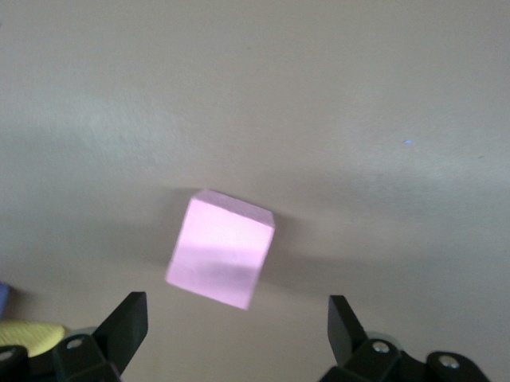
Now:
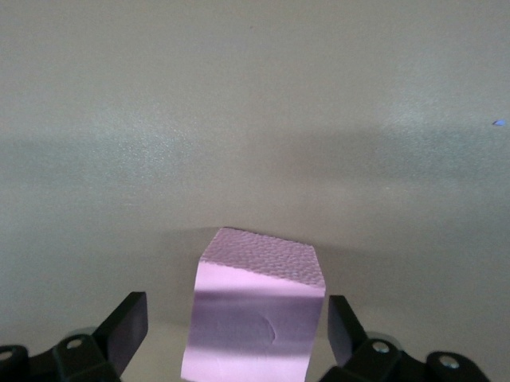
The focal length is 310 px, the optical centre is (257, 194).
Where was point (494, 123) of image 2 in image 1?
[404, 142]
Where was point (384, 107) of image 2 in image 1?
[333, 119]
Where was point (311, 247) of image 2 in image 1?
[270, 213]
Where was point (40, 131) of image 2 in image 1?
[75, 97]
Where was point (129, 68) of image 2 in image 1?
[154, 61]
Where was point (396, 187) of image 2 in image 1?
[335, 176]
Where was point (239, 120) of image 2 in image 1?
[230, 112]
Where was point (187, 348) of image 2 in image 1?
[174, 261]
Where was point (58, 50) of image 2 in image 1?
[101, 39]
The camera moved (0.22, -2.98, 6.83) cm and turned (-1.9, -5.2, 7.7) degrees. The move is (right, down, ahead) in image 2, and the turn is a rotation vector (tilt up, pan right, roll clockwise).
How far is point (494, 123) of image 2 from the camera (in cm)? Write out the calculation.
Same point in image 1: (404, 142)
Lens distortion: small
With the camera's turn undone = (404, 142) rotated by (1.9, 5.2, -7.7) degrees = (432, 106)
Shift in x = 432 - 494 = -62 px
Pixels from centre = 432 - 257 = 175 px
Depth = (focal length * move right - pixels from centre * move ahead) / shift = (310 * 0.22 - 175 * 6.83) / (-62) = (68.2 - 1195.25) / (-62) = -1127.05 / (-62) = 18.2 cm
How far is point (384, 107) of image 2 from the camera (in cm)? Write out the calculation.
Same point in image 1: (333, 119)
Lens distortion: small
With the camera's turn undone = (333, 119) rotated by (1.9, 5.2, -7.7) degrees = (352, 94)
Shift in x = 352 - 384 = -32 px
Pixels from centre = 352 - 257 = 95 px
Depth = (focal length * move right - pixels from centre * move ahead) / shift = (310 * 0.22 - 95 * 6.83) / (-32) = (68.2 - 648.85) / (-32) = -580.65 / (-32) = 18.1 cm
